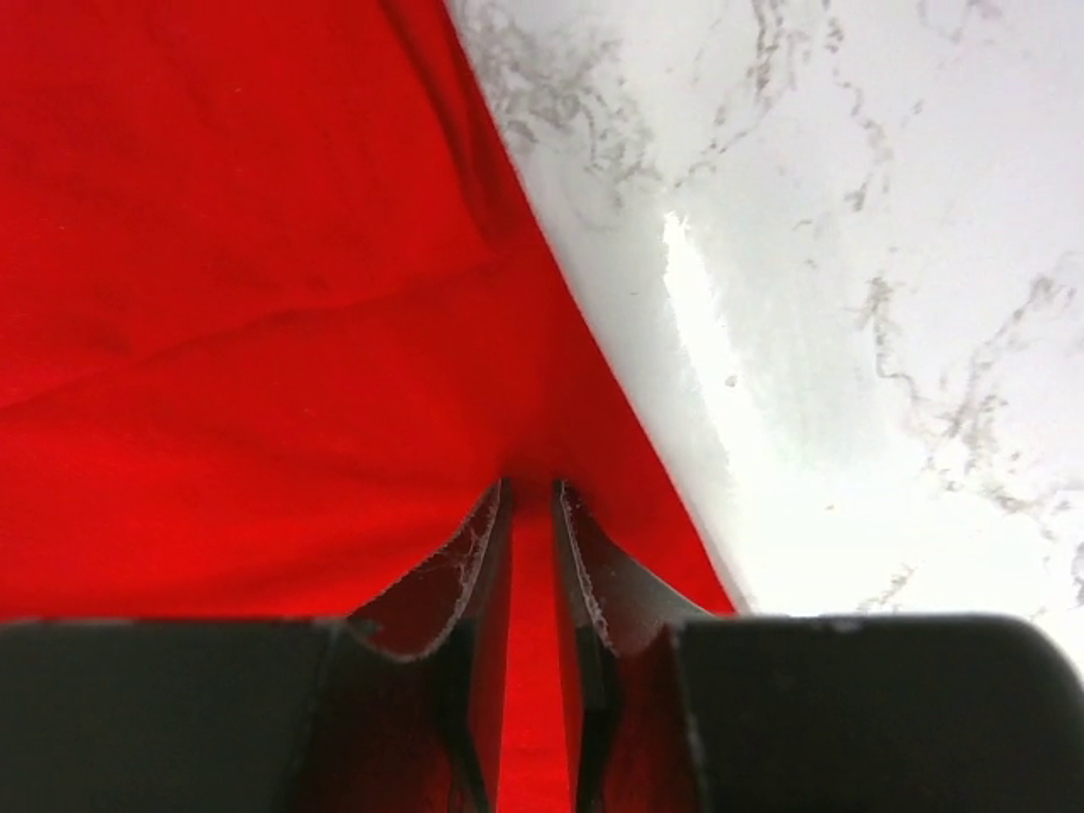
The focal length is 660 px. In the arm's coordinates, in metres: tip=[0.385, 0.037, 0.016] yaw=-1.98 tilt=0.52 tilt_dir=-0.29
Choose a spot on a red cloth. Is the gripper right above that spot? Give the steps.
Red cloth: pixel (292, 322)
Going straight down, the gripper lands at: (531, 493)
Error right in the image ≈ -0.050 m
Error up in the image ≈ 0.040 m
Image right, in the arm's axes = (cos(yaw), sin(yaw)) = (cos(-1.98), sin(-1.98)) = (-0.398, -0.917)
Image up, in the arm's axes = (-sin(yaw), cos(yaw)) = (0.917, -0.398)
Move = error right × image right + error up × image up = -0.050 × (-0.398, -0.917) + 0.040 × (0.917, -0.398) = (0.057, 0.030) m
Target = tip + move = (0.385, 0.037) + (0.057, 0.030) = (0.442, 0.067) m
Length of the move = √(0.057² + 0.030²) = 0.064 m
Lined up (within 0.02 m)? 0.064 ≥ 0.02, so no
